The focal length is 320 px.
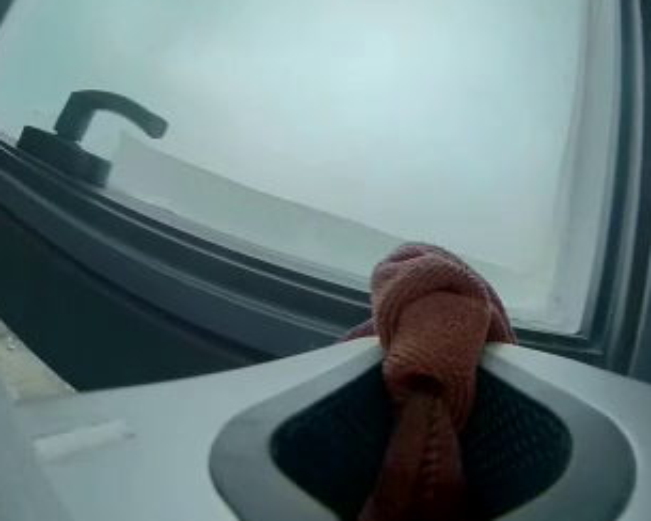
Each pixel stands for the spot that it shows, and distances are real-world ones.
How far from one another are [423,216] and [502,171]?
64 millimetres

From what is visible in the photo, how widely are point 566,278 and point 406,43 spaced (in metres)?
0.204

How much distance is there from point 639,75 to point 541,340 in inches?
6.30

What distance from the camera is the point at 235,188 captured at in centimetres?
22.8

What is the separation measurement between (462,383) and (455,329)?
0.58 inches

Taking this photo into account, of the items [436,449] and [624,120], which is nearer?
[436,449]

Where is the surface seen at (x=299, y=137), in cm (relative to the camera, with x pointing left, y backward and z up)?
(2.1, -21.8, 8.3)

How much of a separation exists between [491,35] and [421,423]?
0.847ft

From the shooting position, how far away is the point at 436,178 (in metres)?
0.197

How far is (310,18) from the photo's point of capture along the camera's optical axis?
0.218 metres

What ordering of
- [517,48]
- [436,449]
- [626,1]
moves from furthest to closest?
[517,48] → [626,1] → [436,449]

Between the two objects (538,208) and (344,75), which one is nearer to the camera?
(538,208)

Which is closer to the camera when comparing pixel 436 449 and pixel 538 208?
pixel 436 449

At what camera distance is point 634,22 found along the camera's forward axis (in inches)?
3.91

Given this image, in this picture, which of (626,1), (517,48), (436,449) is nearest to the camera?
(436,449)

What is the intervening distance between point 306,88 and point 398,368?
0.204m

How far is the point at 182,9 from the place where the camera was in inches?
9.71

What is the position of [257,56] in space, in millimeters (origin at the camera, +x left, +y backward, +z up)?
(62, -227, 153)

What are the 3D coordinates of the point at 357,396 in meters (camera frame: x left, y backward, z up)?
(-0.007, -0.085, -0.035)

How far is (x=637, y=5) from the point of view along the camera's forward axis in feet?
0.313

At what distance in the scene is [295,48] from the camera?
0.722 feet

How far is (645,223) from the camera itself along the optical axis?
9.9 cm

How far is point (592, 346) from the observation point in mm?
121
